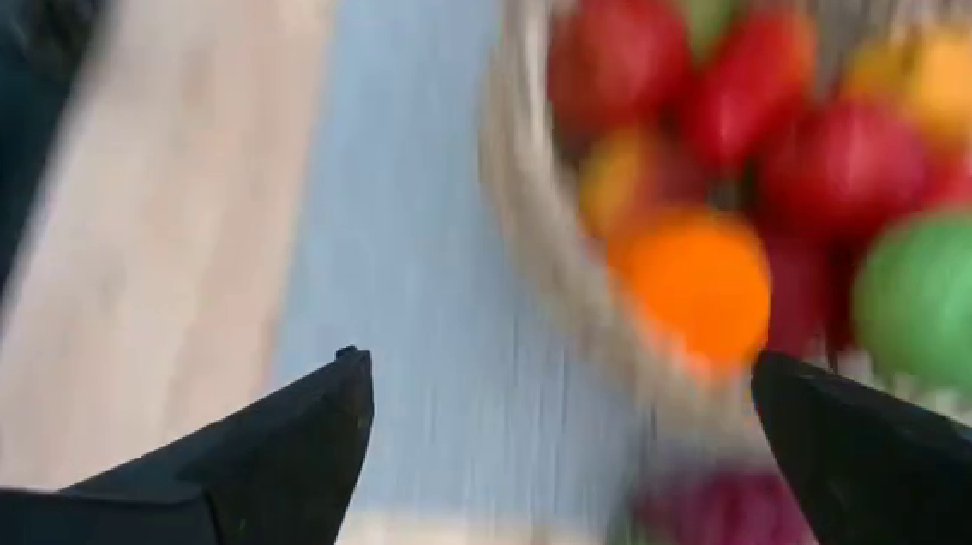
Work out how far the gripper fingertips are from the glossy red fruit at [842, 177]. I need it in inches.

9

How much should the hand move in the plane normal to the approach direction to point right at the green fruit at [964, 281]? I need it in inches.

6 right, then 1 down

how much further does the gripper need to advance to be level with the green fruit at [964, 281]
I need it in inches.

4

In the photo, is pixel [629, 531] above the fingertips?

no

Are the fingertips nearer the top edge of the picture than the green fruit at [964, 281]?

no

